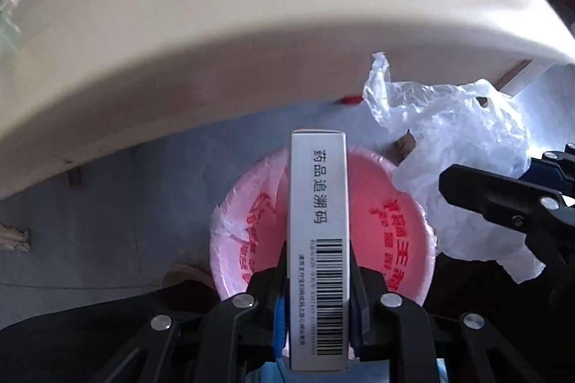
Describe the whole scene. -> Seen from above, a black gripper holds a slim white box over a round bin lined with a pink plastic bag that has red writing on it. A crumpled clear plastic bag is to the right, and a pale, curved surface runs across the top. The floor below is grey, and part of a second black gripper shows at the right edge.
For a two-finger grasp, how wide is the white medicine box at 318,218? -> Roughly 20 millimeters.
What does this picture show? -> A black gripper holds a narrow white box with Chinese text and a barcode above a round bin lined with a pink bag.
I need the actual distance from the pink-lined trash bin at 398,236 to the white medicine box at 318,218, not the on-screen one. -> Approximately 306 millimeters.
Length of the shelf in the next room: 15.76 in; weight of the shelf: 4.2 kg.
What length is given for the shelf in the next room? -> 15.76 in
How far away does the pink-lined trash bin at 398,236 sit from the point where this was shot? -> Somewhere near 365 millimeters.
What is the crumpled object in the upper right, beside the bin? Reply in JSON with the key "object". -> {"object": "clear plastic bag"}
